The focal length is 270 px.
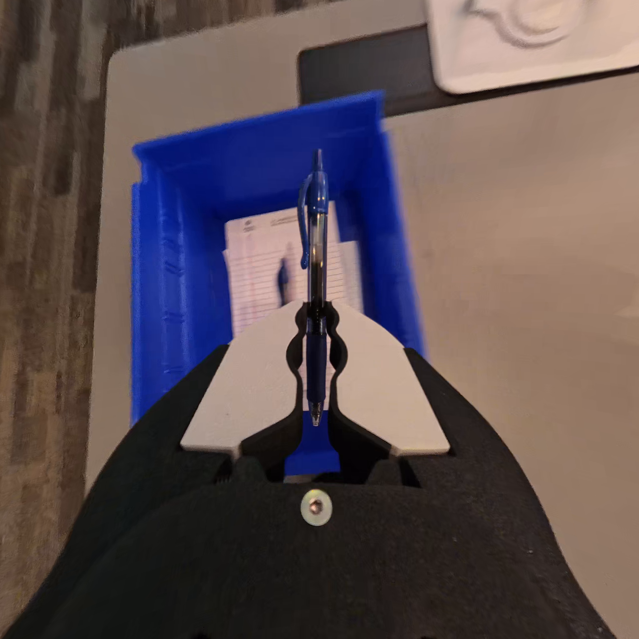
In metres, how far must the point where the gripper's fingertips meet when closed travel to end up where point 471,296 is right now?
0.207

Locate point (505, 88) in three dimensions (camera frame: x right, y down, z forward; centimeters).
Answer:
(21.1, -26.2, 30.4)

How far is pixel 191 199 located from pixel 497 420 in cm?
38.6

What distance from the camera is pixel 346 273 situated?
29.4 centimetres

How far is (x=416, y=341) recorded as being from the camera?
0.182m

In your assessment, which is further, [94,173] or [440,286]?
[94,173]

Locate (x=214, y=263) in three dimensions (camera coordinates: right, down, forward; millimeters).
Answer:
(-123, -66, 315)

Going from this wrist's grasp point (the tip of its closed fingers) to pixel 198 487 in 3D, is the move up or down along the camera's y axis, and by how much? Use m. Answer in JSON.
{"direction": "down", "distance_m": 0.042}

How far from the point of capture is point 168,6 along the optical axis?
136.2cm

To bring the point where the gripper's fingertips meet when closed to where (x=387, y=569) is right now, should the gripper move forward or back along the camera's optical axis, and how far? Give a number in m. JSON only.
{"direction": "back", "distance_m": 0.102}

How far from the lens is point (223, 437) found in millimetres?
65

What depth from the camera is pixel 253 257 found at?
12.20 inches

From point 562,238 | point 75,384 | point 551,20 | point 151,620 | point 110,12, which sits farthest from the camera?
point 110,12

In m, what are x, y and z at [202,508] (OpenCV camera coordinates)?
(-0.021, 0.034, 0.049)

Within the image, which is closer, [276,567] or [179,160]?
[276,567]

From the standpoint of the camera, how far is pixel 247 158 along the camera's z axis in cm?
25.0

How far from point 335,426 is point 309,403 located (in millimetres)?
75

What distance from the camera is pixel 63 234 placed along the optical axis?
49.02 inches

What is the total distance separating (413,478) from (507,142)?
377 millimetres

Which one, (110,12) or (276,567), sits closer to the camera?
(276,567)

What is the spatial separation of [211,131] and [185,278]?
131 millimetres

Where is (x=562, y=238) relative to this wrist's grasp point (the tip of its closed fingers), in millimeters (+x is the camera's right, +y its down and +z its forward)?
(249, -75, 129)

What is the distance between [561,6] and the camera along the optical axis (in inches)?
11.63

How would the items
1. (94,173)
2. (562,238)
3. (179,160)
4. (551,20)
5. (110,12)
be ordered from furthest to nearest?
(110,12), (94,173), (551,20), (562,238), (179,160)

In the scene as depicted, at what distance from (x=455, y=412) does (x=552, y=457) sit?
27.0 cm

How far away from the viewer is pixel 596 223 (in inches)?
10.69

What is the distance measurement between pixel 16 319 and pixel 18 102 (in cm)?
118.2
